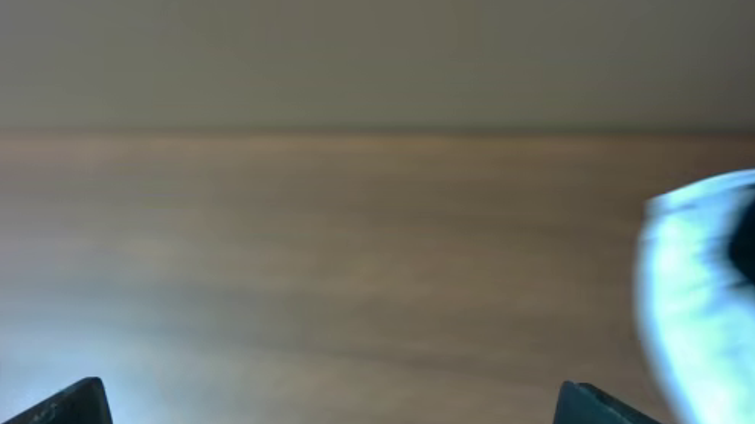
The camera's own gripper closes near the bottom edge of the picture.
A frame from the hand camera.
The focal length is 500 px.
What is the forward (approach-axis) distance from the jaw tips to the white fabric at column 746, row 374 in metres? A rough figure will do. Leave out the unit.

0.16

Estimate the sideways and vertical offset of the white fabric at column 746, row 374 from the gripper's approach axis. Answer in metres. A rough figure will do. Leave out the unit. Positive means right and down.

[0.24, 0.14]

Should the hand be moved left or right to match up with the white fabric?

right

